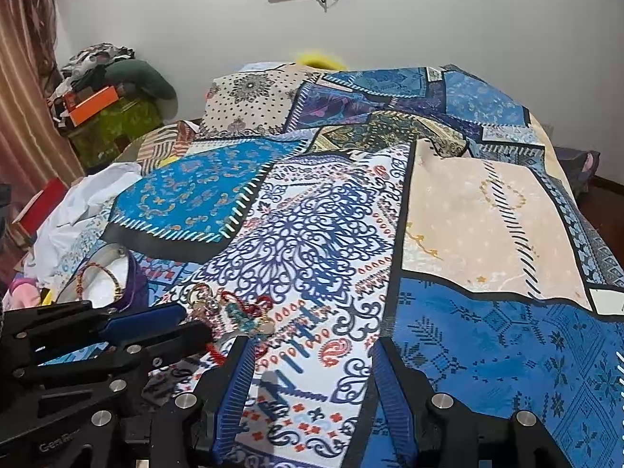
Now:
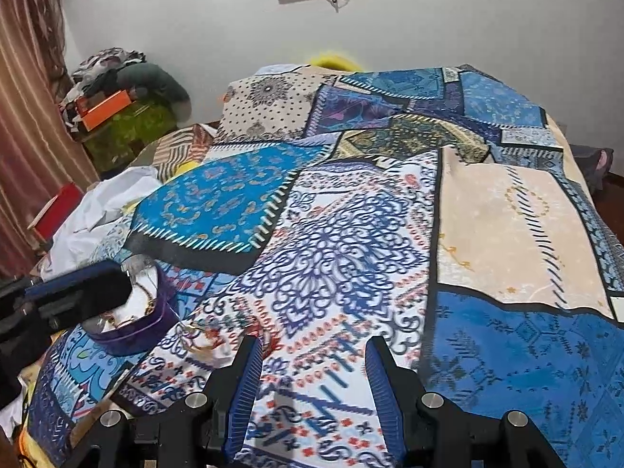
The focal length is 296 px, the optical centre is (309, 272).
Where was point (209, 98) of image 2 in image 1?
[196, 97]
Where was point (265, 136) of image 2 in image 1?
[245, 132]
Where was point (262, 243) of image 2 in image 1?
[232, 233]
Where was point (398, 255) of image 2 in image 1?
[362, 242]
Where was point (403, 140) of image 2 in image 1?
[380, 136]
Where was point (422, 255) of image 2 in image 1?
[386, 243]
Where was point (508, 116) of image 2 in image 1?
[490, 114]
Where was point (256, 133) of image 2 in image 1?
[237, 129]
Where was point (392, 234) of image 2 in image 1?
[357, 222]
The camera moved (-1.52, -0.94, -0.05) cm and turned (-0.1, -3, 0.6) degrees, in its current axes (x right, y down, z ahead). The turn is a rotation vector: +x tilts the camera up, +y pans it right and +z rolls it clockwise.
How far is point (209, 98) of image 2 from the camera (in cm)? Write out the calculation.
In image 1: (196, 97)
Lens distortion: too large to triangulate
Estimated depth ≈ 144.8 cm
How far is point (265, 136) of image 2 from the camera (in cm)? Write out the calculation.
In image 1: (245, 132)
Lens distortion: too large to triangulate
Estimated depth ≈ 55.6 cm
